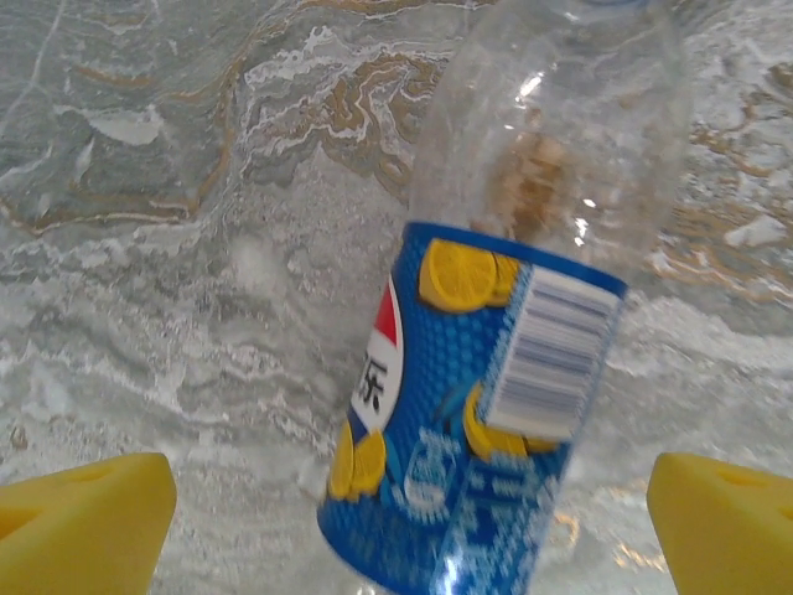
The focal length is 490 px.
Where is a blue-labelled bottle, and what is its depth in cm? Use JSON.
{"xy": [554, 135], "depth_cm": 15.3}
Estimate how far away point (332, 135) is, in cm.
16.2
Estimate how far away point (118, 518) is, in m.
0.08
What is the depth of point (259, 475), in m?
0.17
